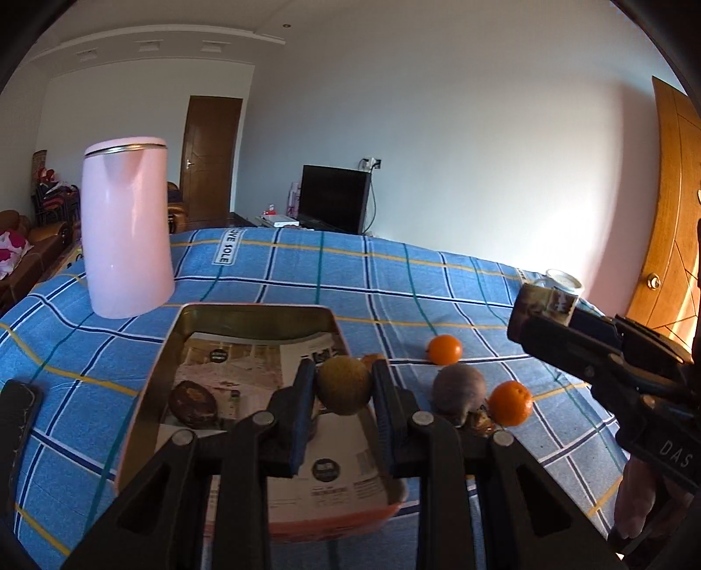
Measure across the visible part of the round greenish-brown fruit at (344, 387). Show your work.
Physical span ≈ 2.6 cm
Opposite edges: (344, 355), (344, 415)
Span in the image = 415 − 355 = 60 px
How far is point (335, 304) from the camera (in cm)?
36.9
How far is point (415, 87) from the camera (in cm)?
126.7
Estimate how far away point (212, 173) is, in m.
3.552
